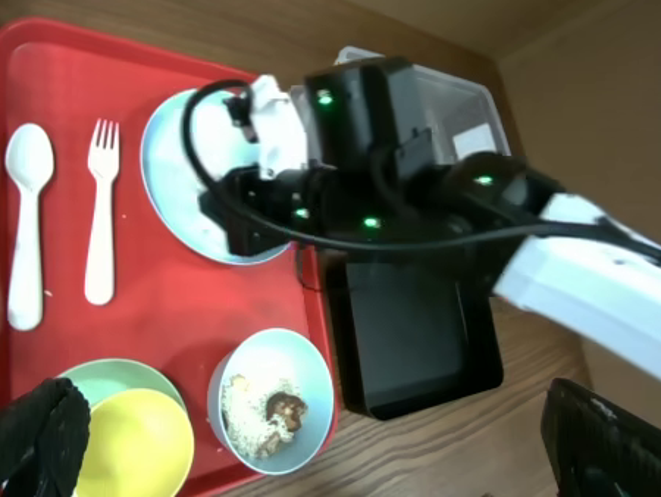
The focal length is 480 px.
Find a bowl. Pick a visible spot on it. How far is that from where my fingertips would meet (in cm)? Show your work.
Where the fingertips would meet: pixel (310, 402), depth ≈ 9.5 cm
Bowl: pixel (276, 349), depth ≈ 47.3 cm
Forward = object depth − fingertip depth = 47.3 − 9.5 = 37.8 cm
Right of the fingertips ≈ -3.7 cm
Down from the fingertips ≈ 8.1 cm
Straight-line distance = √(forward² + right² + down²) = √(37.8² + (-3.7)² + 8.1²) = 38.8 cm
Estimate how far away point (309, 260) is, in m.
0.523
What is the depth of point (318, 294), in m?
0.515
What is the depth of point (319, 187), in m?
0.336
